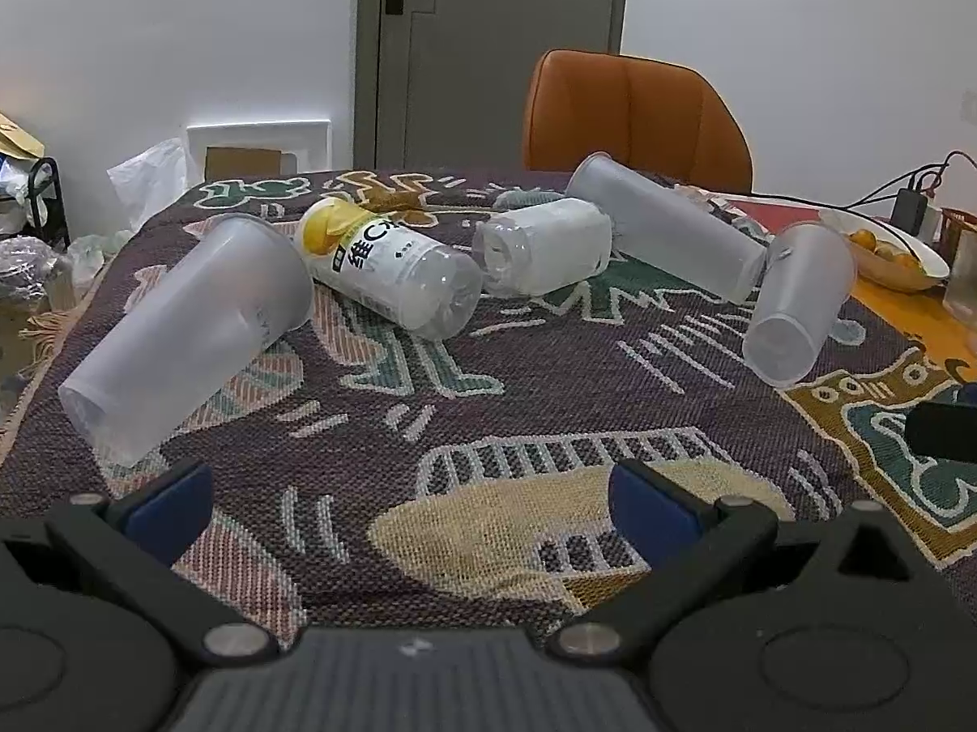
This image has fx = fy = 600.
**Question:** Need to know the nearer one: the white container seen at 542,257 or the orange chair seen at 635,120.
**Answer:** Looks like the white container.

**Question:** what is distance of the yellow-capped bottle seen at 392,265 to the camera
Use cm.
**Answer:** About 37.5 cm from the camera.

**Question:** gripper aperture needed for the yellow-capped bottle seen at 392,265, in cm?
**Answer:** 5.8 cm wide.

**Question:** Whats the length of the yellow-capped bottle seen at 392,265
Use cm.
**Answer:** It's 13.4 cm long.

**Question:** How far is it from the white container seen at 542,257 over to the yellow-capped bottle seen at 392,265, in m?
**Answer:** Around 0.115 m.

